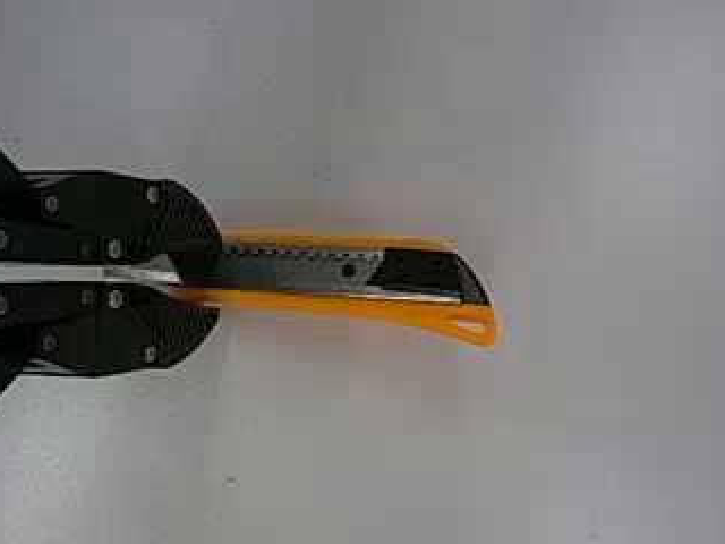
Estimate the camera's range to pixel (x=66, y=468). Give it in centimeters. ~18.4 cm
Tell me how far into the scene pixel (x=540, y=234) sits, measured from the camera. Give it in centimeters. ~21.8 cm
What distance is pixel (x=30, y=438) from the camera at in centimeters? ~18.2 cm
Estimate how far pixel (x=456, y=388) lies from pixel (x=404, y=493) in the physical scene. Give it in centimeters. ~4.8 cm
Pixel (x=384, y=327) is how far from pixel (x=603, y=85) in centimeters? ~15.3 cm
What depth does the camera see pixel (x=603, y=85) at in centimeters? ~22.7 cm
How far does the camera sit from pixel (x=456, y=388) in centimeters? ~20.9 cm
